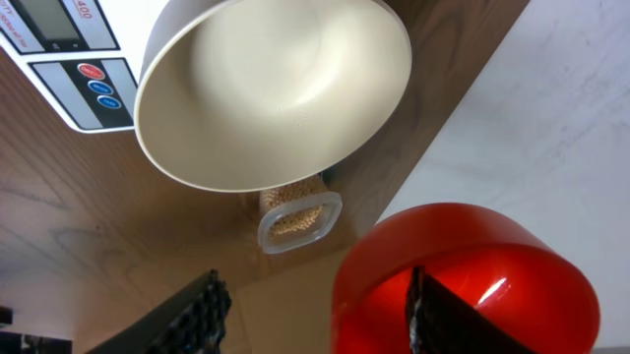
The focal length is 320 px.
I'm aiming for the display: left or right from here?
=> left
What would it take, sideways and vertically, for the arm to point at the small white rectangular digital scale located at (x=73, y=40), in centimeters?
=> left: 14.9, up: 6.2
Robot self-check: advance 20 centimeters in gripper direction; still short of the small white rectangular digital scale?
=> no
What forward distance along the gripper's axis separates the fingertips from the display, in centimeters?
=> 13.3
